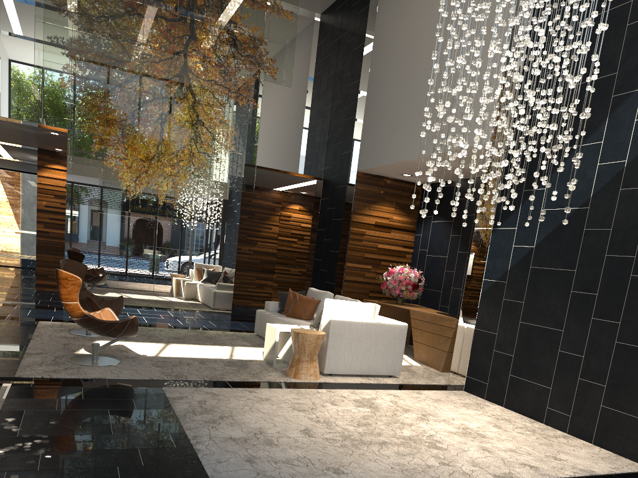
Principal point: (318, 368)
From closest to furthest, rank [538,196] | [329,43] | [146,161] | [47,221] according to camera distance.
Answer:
[538,196] < [146,161] < [329,43] < [47,221]

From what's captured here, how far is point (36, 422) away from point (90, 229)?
19.7ft

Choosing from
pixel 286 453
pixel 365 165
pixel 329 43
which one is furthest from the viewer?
pixel 329 43

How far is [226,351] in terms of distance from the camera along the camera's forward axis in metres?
6.89

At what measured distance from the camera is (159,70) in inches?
306

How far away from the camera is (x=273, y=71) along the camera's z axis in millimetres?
8391

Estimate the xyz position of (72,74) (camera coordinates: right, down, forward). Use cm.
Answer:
(-337, -402, 736)

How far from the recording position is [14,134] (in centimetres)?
930

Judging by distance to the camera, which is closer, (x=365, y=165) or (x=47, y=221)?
(x=365, y=165)

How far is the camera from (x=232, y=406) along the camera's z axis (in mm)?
4513

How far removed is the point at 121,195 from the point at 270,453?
5961mm

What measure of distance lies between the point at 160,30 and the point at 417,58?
366 cm

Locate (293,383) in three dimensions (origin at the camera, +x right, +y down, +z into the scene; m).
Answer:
(-0.27, 0.16, 5.67)

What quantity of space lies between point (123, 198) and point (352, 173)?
369 centimetres

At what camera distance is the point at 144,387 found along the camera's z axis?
4812 millimetres

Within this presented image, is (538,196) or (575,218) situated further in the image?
(538,196)

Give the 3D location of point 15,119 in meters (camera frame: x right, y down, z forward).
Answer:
(-4.51, -3.69, 7.97)

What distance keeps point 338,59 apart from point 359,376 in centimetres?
648

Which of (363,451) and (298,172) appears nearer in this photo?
(363,451)

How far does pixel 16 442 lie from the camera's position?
10.7 ft

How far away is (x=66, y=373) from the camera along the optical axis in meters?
4.94

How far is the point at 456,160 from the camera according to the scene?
711 cm

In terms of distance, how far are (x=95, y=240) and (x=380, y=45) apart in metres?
5.45
